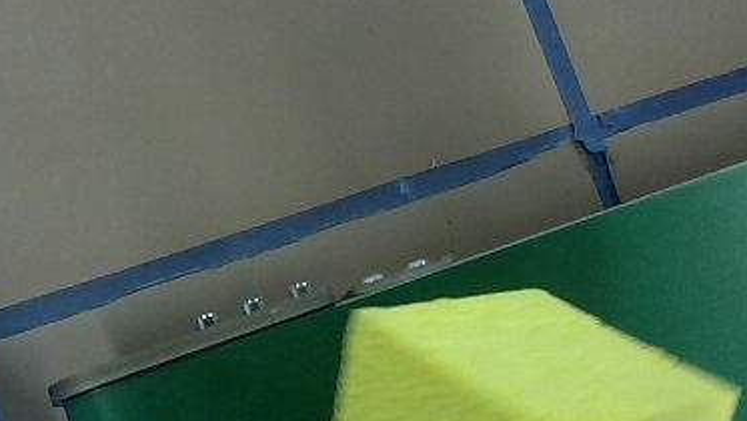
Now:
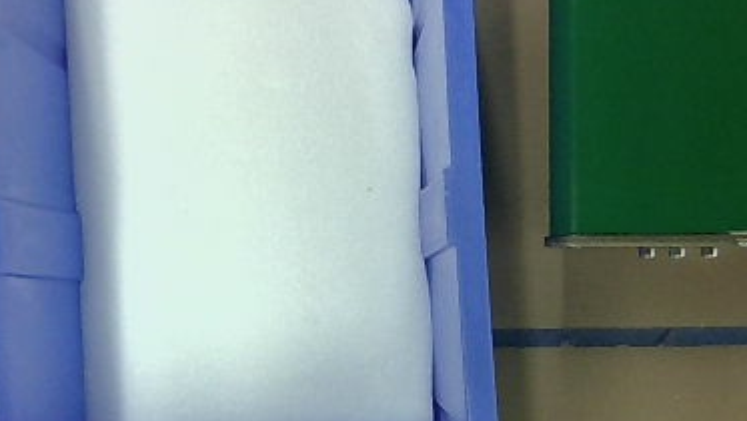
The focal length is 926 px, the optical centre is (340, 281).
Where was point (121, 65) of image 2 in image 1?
out of view
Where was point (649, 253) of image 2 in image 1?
out of view
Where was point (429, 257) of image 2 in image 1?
out of view
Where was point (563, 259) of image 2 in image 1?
out of view
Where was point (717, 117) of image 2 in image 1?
out of view
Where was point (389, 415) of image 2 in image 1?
out of view
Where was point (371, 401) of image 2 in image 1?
out of view
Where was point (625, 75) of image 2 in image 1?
out of view
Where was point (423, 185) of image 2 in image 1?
out of view
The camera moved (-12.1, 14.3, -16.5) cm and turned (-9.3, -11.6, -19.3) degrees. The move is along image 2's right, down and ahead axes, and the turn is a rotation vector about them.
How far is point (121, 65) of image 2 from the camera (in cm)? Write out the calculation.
In image 1: out of view, so can't triangulate
Depth ≈ 45.7 cm
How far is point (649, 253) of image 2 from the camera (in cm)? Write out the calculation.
In image 1: out of view, so can't triangulate
Depth ≈ 42.7 cm
